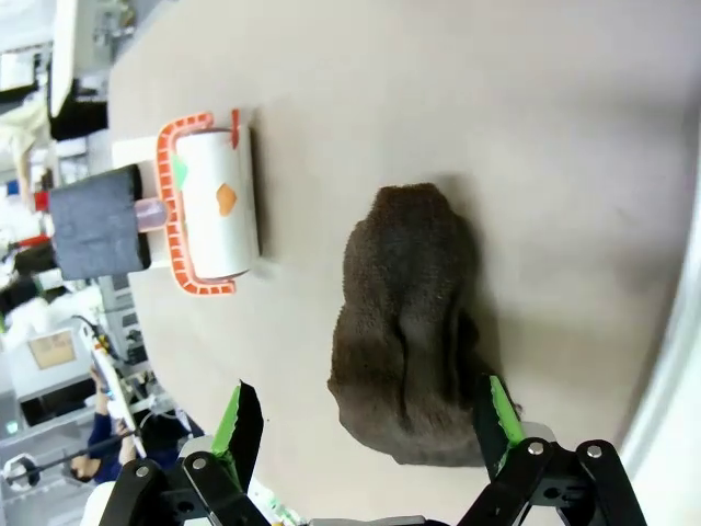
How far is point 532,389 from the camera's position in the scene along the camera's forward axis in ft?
0.60

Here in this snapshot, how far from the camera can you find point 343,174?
23.7 centimetres

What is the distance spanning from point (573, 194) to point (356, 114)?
0.419 ft

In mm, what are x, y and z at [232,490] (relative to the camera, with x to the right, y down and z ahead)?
(-28, 52, 82)

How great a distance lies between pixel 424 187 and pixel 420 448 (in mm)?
129

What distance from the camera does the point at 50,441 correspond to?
3.60 m

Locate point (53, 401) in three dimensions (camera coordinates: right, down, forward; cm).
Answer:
(-401.2, 175.4, 412.6)

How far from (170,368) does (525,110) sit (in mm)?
649

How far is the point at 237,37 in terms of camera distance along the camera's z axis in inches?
10.97

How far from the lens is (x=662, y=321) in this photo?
0.425ft

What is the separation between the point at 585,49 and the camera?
0.12 metres

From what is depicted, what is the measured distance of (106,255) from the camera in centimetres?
27.5

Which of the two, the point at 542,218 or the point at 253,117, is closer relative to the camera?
the point at 542,218

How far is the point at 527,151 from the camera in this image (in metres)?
0.16

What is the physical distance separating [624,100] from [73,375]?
5863mm

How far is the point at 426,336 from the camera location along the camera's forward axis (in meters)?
0.16

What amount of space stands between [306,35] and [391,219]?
15.4 centimetres

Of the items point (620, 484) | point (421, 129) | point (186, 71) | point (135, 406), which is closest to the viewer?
point (620, 484)

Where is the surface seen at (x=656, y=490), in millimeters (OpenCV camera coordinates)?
(153, 110, 135)

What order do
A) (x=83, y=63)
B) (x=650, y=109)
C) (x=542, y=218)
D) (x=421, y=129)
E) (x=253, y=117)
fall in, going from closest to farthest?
(x=650, y=109), (x=542, y=218), (x=421, y=129), (x=253, y=117), (x=83, y=63)

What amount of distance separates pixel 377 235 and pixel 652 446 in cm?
16.3

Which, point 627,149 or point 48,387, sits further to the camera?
point 48,387

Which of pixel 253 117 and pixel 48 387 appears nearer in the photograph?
pixel 253 117
